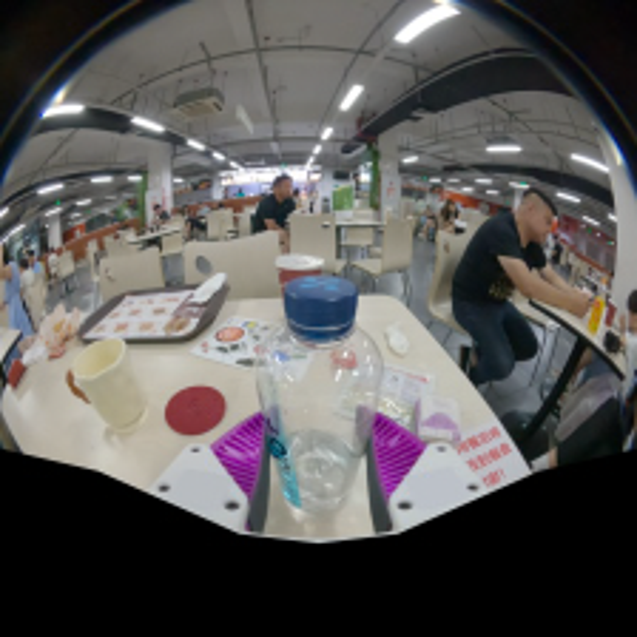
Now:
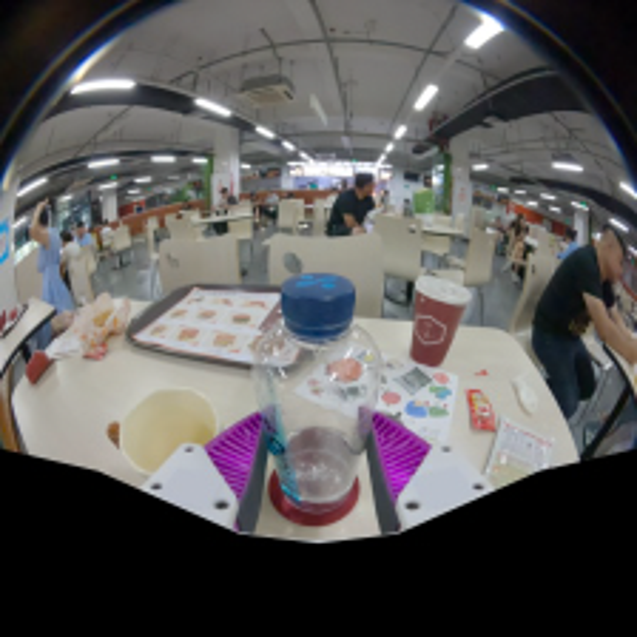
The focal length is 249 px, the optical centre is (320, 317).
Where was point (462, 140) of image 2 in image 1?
[390, 135]
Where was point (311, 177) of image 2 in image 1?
[241, 185]
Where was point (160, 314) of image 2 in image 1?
[102, 317]
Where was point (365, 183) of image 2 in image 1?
[283, 186]
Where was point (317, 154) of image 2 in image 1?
[246, 163]
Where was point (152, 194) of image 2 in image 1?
[91, 217]
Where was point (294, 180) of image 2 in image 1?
[225, 190]
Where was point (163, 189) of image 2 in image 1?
[101, 210]
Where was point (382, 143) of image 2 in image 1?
[311, 146]
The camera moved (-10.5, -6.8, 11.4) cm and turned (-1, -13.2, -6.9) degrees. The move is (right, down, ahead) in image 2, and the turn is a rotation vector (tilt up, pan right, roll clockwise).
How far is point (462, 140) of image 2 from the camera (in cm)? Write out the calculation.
Match in image 1: (390, 135)
Lens distortion: too large to triangulate
Estimated depth ≈ 439.4 cm
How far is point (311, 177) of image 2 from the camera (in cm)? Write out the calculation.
Match in image 1: (241, 185)
Lens distortion: too large to triangulate
Estimated depth ≈ 699.8 cm
